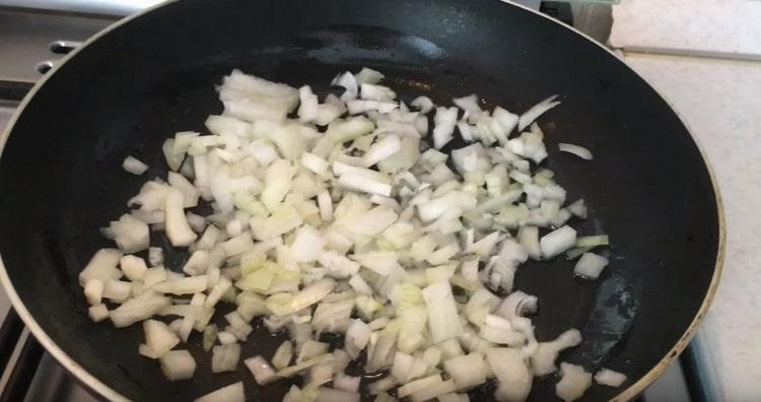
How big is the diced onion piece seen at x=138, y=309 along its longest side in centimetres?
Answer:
Probably 2.1 cm.
